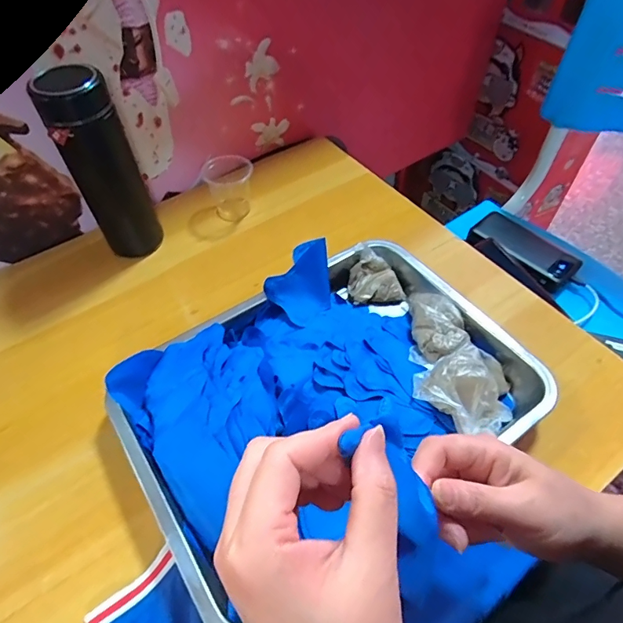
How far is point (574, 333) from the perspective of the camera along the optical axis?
1.655 ft

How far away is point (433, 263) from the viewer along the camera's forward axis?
0.590m

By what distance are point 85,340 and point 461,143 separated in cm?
107.5

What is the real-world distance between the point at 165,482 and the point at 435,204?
1.164 meters

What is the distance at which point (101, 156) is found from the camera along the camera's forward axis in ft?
1.605

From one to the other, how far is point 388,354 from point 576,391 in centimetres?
20.2

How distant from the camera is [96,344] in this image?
515 mm

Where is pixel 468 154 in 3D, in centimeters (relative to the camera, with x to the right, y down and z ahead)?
(42.2, -42.4, 120.0)

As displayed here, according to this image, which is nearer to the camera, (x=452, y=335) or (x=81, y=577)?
(x=81, y=577)

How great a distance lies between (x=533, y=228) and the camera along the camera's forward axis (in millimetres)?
747

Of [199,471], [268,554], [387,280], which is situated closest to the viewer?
[268,554]

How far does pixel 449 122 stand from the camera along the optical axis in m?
1.184

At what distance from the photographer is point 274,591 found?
154mm

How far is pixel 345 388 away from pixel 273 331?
103mm

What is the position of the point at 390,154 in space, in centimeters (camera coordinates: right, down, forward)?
(24.3, -48.6, 137.4)

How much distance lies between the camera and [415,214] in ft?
2.053

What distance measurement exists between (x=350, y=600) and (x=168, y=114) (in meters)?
0.643

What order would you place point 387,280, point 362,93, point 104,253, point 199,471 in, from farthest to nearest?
point 362,93 > point 104,253 > point 387,280 > point 199,471

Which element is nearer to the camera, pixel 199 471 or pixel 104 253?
pixel 199 471

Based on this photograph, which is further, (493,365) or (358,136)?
(358,136)

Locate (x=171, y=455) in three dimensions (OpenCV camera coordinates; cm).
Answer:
(-11.5, 11.8, 36.5)

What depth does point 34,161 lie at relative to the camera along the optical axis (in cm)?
55.2

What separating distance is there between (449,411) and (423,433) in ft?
0.107
